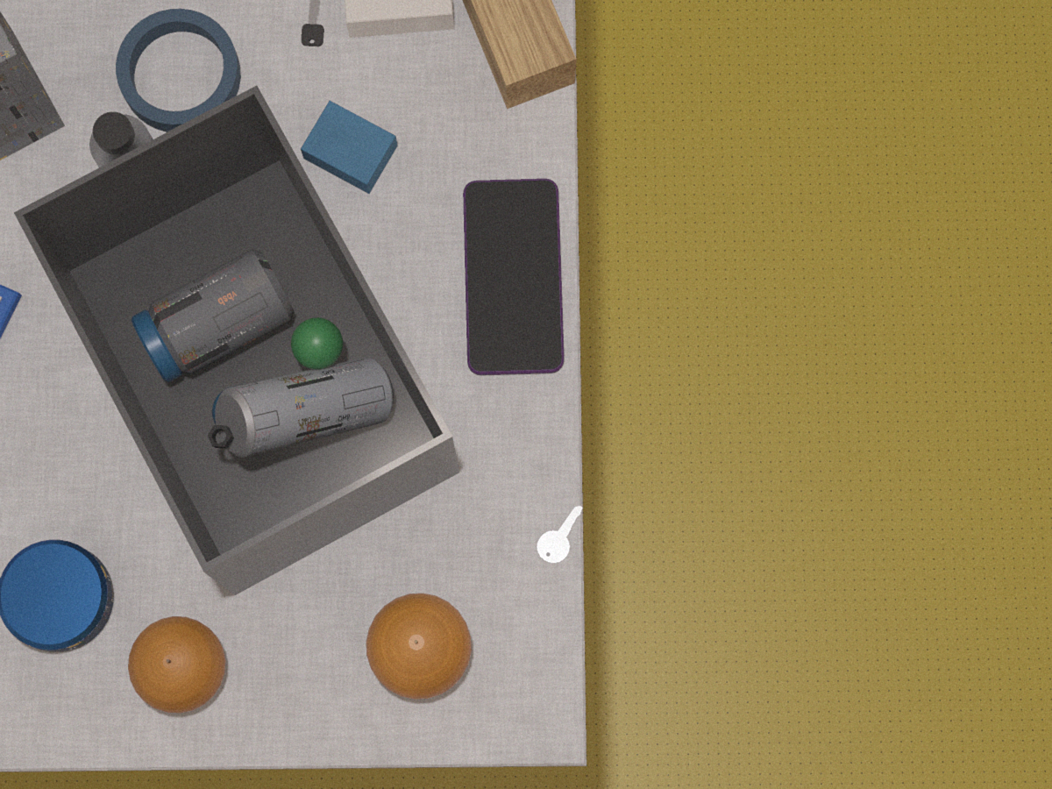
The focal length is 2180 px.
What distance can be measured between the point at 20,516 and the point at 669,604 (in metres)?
0.992

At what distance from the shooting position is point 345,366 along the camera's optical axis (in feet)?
5.512

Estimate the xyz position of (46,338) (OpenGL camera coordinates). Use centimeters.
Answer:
(-38.3, 4.5, -174.2)

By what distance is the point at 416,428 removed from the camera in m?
1.725

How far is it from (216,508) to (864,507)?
1.045 meters

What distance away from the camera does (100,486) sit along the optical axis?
172.0 cm

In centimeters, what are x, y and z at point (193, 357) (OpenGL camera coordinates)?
(-25.7, 2.9, -168.5)

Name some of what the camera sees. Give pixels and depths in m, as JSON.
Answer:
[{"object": "can", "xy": [304, 406], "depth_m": 1.639}, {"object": "key", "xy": [557, 540], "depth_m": 1.708}]

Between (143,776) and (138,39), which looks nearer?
(138,39)

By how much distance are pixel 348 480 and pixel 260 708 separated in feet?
0.622

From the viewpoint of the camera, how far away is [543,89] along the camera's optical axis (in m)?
1.767

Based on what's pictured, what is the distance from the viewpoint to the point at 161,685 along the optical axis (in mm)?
1627

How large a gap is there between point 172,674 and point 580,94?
47.47 inches

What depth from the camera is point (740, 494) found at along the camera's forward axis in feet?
8.343

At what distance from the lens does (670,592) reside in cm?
252.1

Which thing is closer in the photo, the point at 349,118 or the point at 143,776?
the point at 349,118

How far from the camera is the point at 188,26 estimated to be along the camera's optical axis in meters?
1.777
